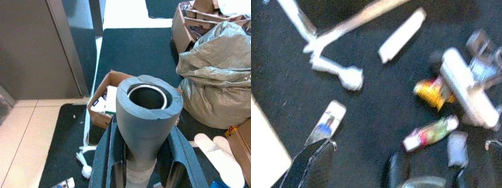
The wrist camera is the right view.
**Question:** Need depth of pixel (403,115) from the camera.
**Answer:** Approximately 0.681 m

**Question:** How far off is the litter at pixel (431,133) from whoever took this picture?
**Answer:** Approximately 0.663 m

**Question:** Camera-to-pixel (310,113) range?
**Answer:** Approximately 0.666 m

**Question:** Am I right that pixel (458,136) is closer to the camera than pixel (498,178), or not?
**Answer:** No

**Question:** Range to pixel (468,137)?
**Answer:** Approximately 0.692 m

